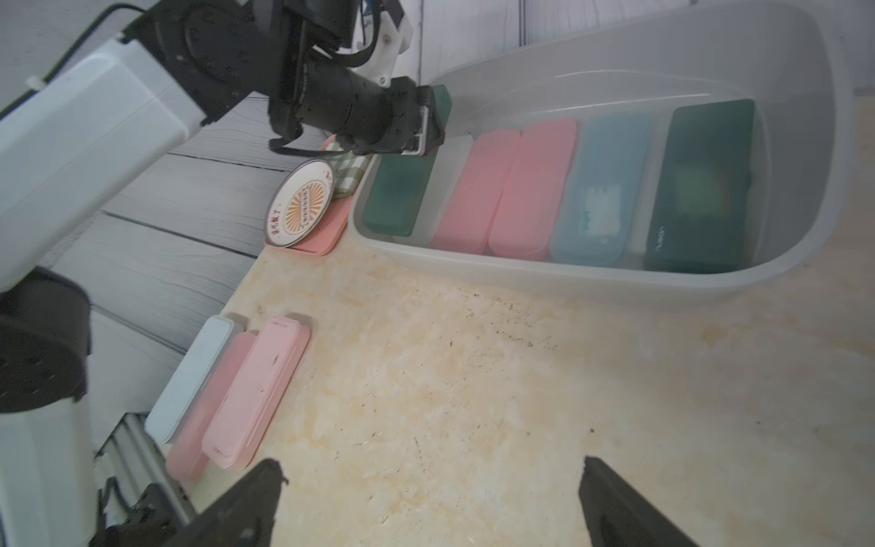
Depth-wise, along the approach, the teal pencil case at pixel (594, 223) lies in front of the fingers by 27.7 cm.
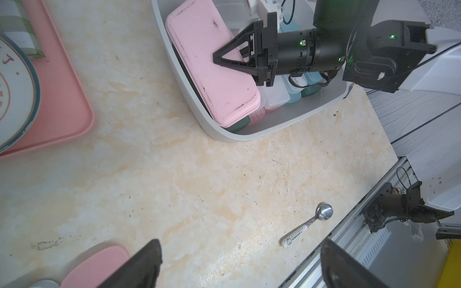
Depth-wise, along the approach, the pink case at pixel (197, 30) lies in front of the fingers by 25.7 cm.
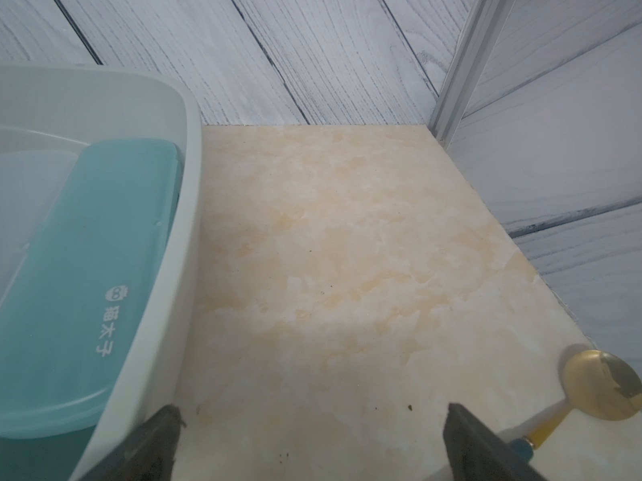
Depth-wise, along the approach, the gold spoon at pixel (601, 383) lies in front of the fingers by 6.0 cm.
